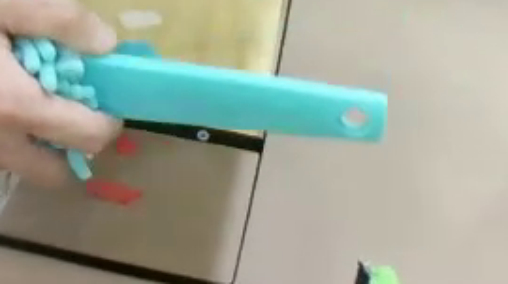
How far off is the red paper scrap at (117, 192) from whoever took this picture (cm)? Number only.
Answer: 59.5
